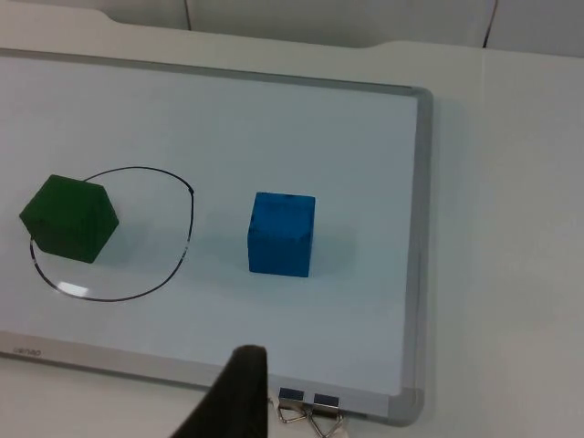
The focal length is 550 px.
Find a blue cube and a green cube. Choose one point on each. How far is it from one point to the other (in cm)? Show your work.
Blue cube: pixel (280, 234), depth ≈ 43.5 cm
Green cube: pixel (69, 219), depth ≈ 44.8 cm
Offset across the image ≈ 16.9 cm
Depth offset = 44.8 - 43.5 = 1.3 cm
Distance = √(offset across the image² + depth offset²) = √(16.9² + 1.3²) = 16.9 cm
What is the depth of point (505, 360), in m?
0.42
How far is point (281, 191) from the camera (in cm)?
53.9
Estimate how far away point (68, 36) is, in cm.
73.8
